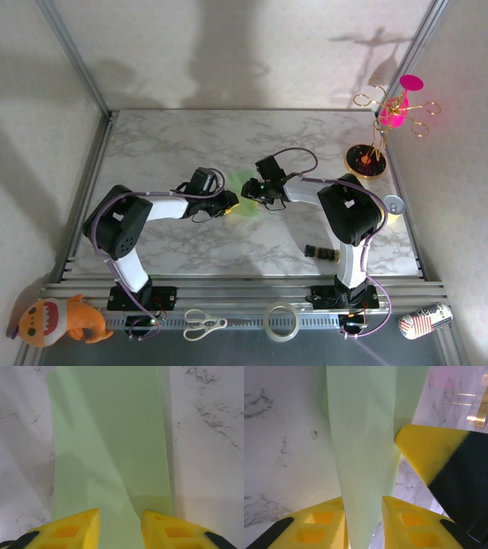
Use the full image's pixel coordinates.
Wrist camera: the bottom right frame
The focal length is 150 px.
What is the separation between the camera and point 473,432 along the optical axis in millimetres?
72

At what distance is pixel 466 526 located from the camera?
0.257ft

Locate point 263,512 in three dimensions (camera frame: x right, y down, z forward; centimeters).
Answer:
(-4.8, 2.6, 6.9)

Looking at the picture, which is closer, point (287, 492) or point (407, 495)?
point (287, 492)

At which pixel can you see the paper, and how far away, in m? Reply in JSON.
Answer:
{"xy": [362, 442], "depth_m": 0.102}

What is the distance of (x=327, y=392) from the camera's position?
0.238ft

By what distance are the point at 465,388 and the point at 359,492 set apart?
0.813ft

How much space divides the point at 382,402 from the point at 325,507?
0.076 m

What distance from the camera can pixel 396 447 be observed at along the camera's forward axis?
0.452ft

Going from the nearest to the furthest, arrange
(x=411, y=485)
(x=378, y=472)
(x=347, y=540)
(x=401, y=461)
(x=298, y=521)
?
(x=298, y=521) < (x=347, y=540) < (x=378, y=472) < (x=401, y=461) < (x=411, y=485)

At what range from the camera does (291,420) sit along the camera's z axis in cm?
6.4

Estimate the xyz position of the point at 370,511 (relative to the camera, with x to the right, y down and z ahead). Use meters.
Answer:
(0.005, 0.053, 0.145)

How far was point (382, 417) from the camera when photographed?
0.109 meters

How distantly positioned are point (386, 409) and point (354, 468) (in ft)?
0.158

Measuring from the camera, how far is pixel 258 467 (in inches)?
2.41

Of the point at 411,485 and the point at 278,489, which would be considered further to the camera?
the point at 411,485

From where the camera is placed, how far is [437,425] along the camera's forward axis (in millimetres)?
201
